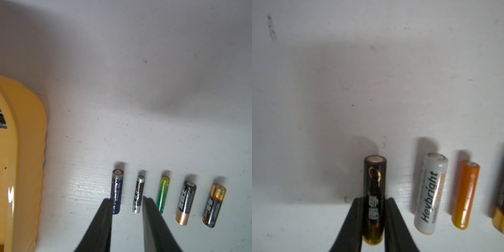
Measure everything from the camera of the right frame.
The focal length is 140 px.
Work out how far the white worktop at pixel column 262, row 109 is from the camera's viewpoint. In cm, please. 8.7cm
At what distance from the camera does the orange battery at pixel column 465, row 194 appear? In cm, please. 9.2cm
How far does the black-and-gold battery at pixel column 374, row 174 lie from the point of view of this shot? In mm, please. 81mm
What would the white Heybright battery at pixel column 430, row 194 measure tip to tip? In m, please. 0.050m
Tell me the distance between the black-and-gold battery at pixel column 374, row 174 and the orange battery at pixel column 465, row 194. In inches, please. 2.4in
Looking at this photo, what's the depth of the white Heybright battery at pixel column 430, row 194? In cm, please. 8.6cm
